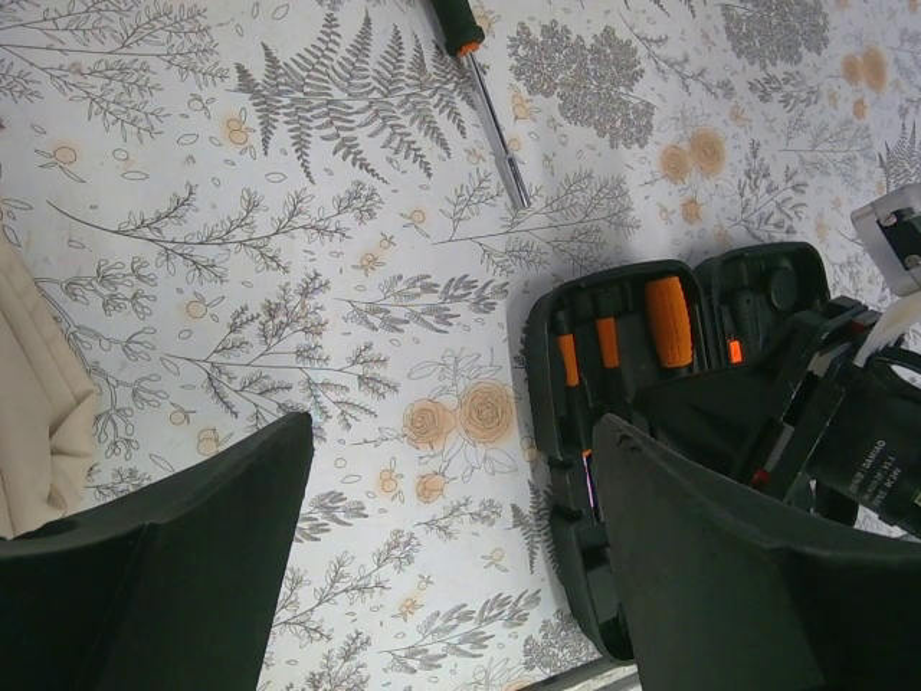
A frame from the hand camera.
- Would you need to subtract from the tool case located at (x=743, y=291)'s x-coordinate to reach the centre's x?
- yes
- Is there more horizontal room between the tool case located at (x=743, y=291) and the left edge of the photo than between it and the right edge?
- yes
